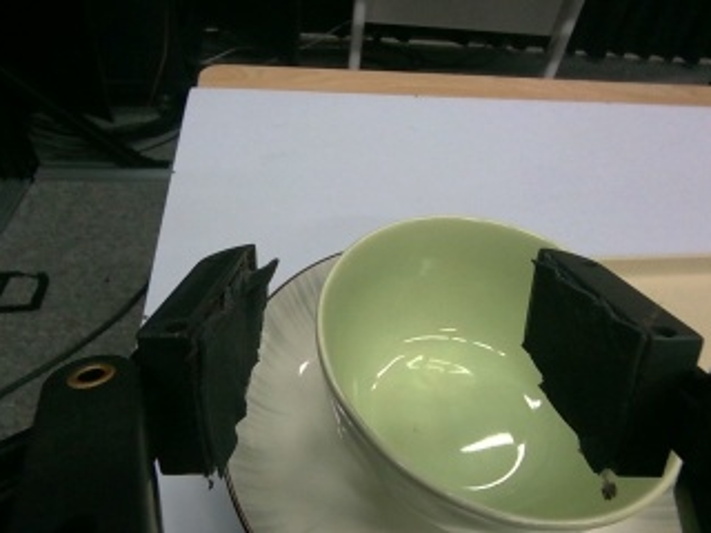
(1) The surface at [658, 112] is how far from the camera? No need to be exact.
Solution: about 48 centimeters
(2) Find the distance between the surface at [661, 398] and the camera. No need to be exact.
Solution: about 7 centimeters
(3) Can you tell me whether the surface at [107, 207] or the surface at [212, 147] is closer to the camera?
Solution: the surface at [212, 147]
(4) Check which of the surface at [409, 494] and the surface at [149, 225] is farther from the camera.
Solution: the surface at [149, 225]
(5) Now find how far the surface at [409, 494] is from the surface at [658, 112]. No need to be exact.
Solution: about 50 centimeters
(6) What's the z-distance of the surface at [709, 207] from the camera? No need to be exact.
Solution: about 37 centimeters
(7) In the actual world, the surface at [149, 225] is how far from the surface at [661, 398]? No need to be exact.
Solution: about 131 centimeters
